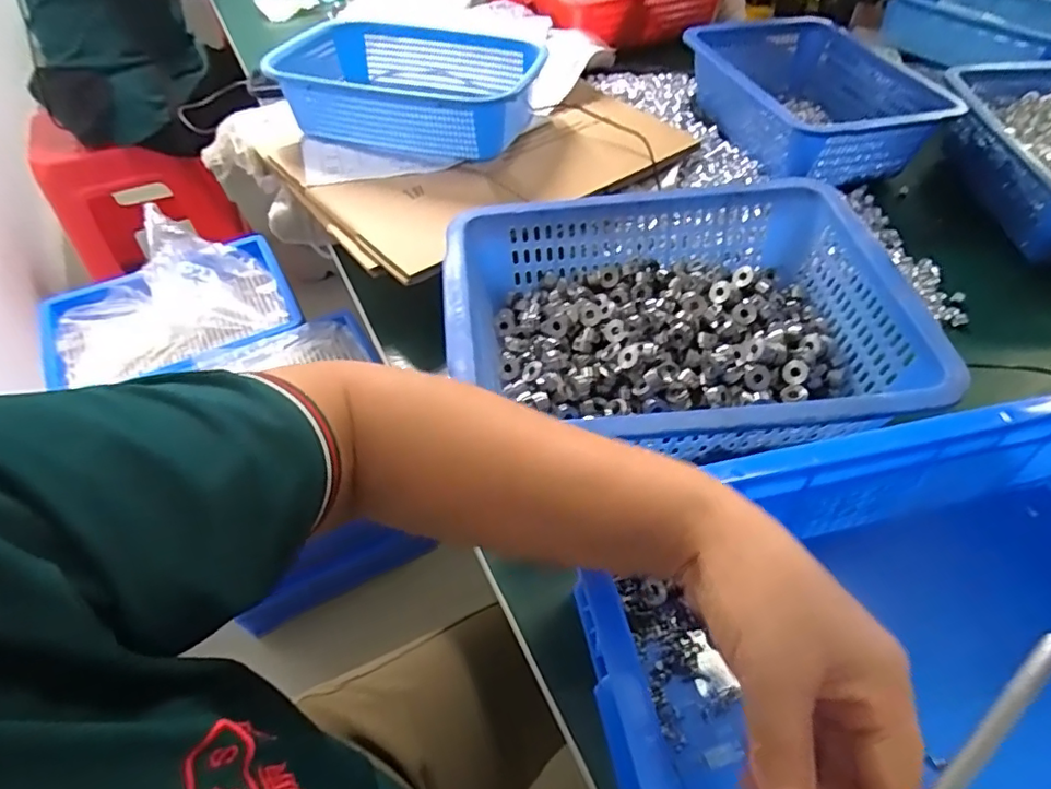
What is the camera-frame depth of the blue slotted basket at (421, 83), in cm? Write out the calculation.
Edges: (261, 72), (532, 108)
Real size across the view ≈ 31.6 cm
Apparent size = √((532 - 261)² + (108 - 72)²) = 273 px
Focal length ≈ 610 px
Distance = focal length × real size / apparent size = 610 × 31.6 / 273 = 70.6 cm
